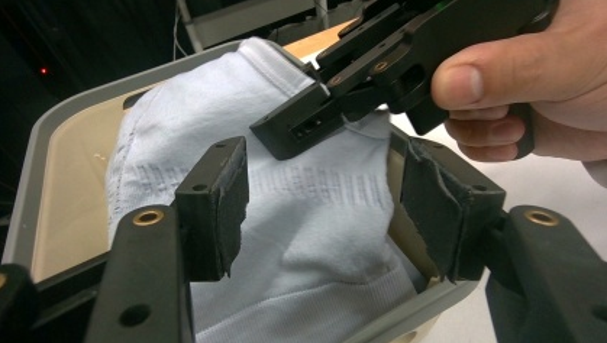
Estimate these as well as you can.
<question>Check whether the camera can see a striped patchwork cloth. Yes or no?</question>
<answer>No</answer>
<question>Give me the range from the camera to the surface at x=413, y=142. In cm, please. Leave out the unit.</question>
<answer>10.4</answer>
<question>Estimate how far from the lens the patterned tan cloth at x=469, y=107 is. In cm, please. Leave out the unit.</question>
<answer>No patterned tan cloth in this image</answer>
<question>Point to the cloth, then give the depth in cm.</question>
<answer>x=302, y=287, 15.9 centimetres</answer>
